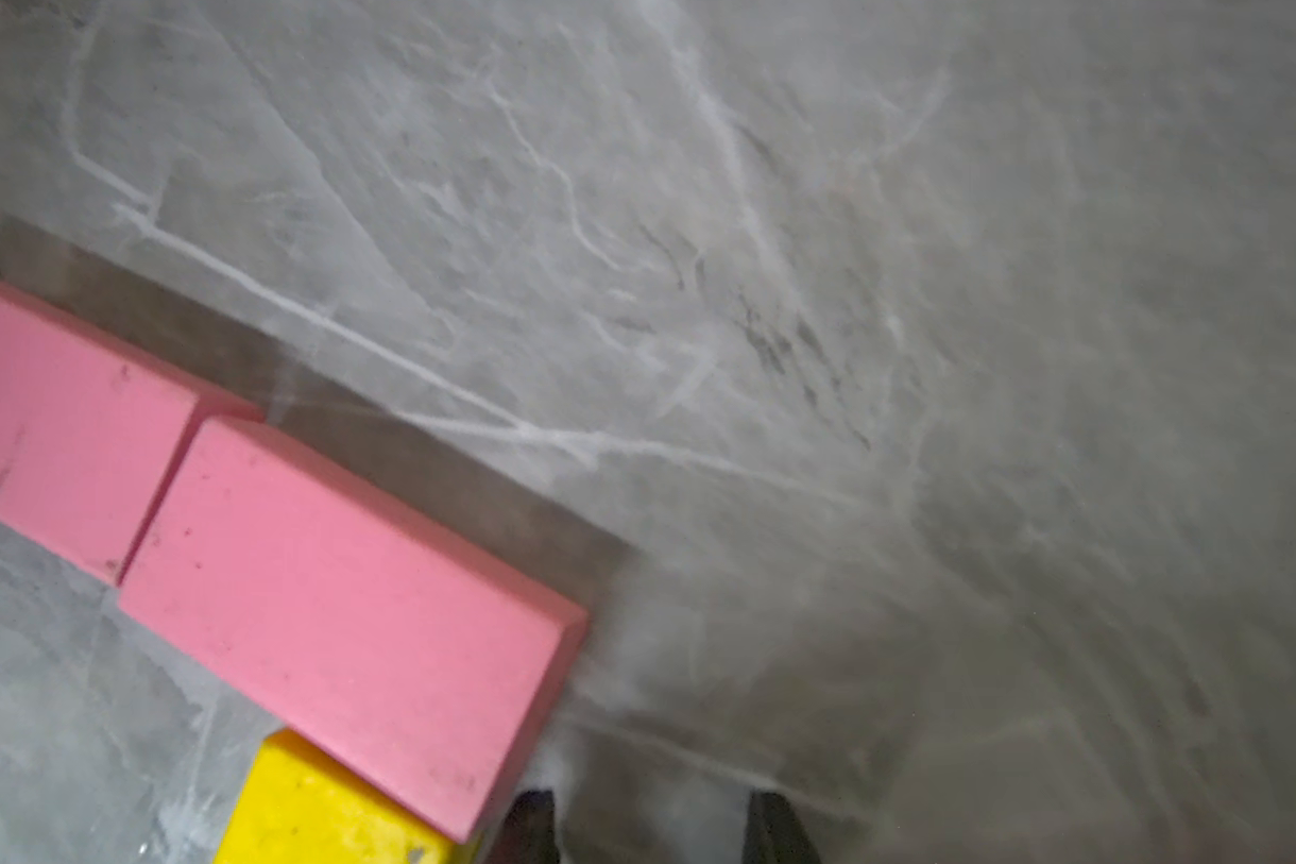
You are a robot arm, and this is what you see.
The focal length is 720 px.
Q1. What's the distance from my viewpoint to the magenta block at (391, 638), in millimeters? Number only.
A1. 95

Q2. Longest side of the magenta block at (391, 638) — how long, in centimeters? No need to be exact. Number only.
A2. 6

